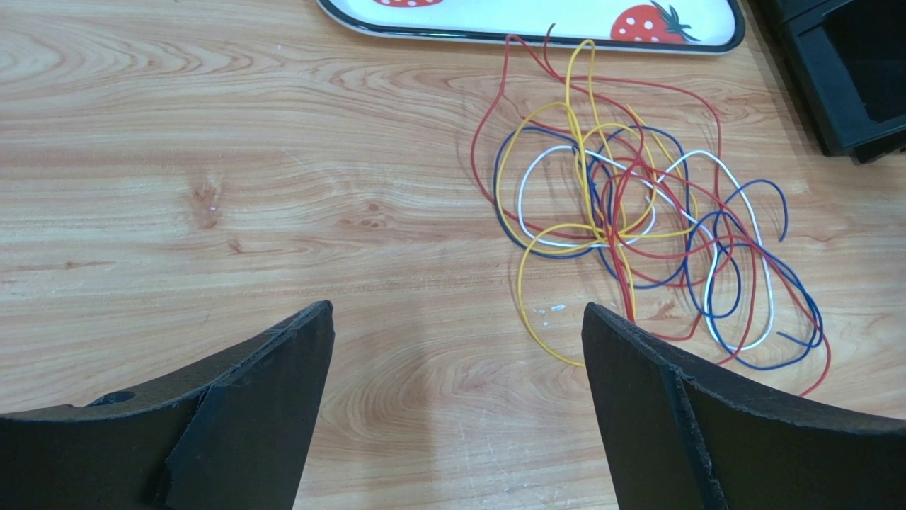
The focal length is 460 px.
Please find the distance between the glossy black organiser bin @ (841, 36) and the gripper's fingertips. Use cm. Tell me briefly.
Around 41.7 cm, I'd say.
